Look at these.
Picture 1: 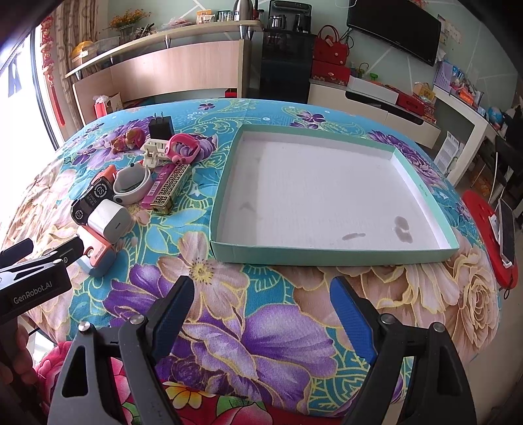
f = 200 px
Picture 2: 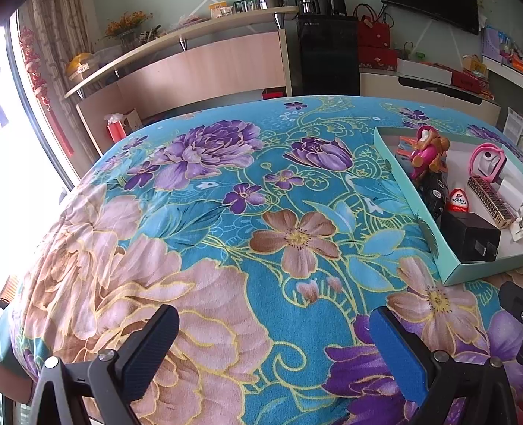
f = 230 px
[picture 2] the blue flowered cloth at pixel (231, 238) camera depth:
20.5cm
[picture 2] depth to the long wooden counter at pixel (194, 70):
128.1cm
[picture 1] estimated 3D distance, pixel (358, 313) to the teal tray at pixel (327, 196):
18.1cm
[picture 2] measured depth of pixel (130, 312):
16.5cm
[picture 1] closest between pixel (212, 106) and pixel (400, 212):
Pixel (400, 212)
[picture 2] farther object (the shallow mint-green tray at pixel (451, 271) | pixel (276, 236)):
Pixel (276, 236)
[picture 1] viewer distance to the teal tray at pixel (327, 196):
23.6cm
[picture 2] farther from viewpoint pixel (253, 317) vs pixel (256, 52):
Pixel (256, 52)
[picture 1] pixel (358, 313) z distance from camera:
7.6cm
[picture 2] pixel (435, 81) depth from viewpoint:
102.1cm
